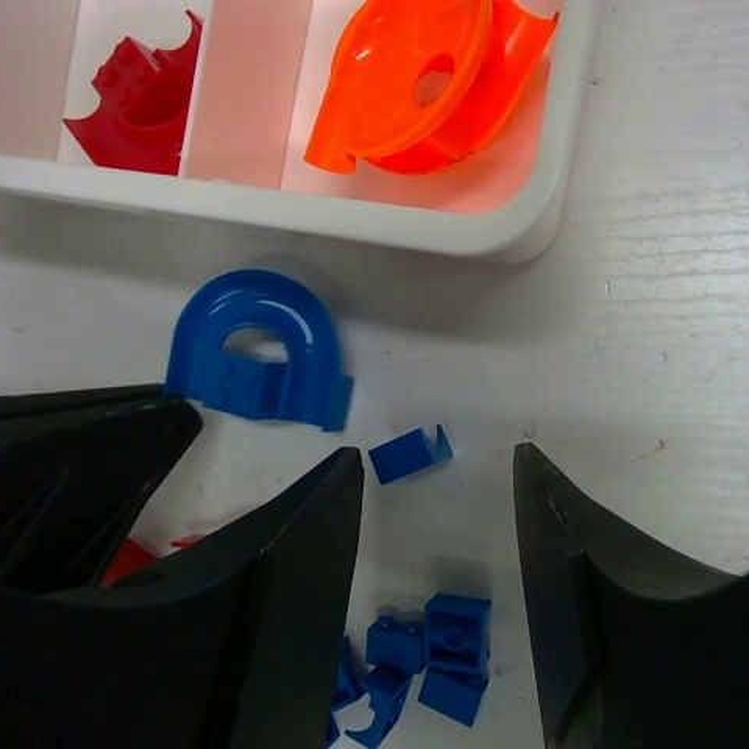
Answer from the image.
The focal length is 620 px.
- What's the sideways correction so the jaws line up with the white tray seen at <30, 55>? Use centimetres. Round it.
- 12 cm left
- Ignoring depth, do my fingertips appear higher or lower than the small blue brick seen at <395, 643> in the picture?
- higher
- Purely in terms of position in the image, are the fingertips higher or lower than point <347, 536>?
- higher
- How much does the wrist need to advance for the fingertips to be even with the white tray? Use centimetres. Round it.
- roughly 11 cm
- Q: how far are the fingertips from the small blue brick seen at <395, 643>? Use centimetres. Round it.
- roughly 5 cm
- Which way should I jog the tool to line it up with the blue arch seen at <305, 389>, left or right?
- left
